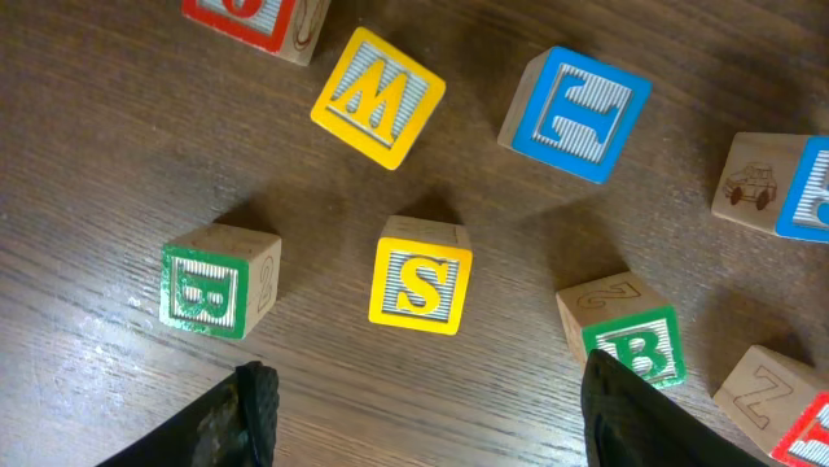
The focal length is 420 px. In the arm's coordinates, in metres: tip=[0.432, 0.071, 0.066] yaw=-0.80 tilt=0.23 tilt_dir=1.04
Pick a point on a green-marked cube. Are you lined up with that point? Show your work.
Green-marked cube: at (617, 315)
Spot straight below the gripper: (421, 307)
Offset right in the picture ~ 0.064 m
Offset up in the picture ~ -0.002 m
Picture right, in the arm's axes = (cos(yaw), sin(yaw)) = (cos(-0.80), sin(-0.80)) = (0.697, -0.717)
Picture up, in the arm's axes = (-sin(yaw), cos(yaw)) = (0.717, 0.697)
Move = offset right * picture right + offset up * picture up = 0.064 * (0.697, -0.717) + (-0.002) * (0.717, 0.697) = (0.043, -0.047) m
Target = tip + move = (0.432, 0.071) + (0.043, -0.047) = (0.475, 0.024) m
Distance to move = sqrt(0.043**2 + (-0.047)**2) = 0.064 m
Lined up (within 0.02 m)? 0.064 >= 0.02, so no
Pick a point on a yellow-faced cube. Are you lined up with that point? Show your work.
Yellow-faced cube: at (424, 247)
Spot straight below the gripper: (421, 307)
Offset right in the picture ~ 0.000 m
Offset up in the picture ~ 0.021 m
Picture right, in the arm's axes = (cos(yaw), sin(yaw)) = (cos(-0.80), sin(-0.80)) = (0.697, -0.717)
Picture up, in the arm's axes = (-sin(yaw), cos(yaw)) = (0.717, 0.697)
Move = offset right * picture right + offset up * picture up = 0.000 * (0.697, -0.717) + 0.021 * (0.717, 0.697) = (0.015, 0.015) m
Target = tip + move = (0.432, 0.071) + (0.015, 0.015) = (0.447, 0.086) m
Distance to move = sqrt(0.015**2 + 0.015**2) = 0.021 m
Lined up (within 0.02 m)? 0.021 >= 0.02, so no
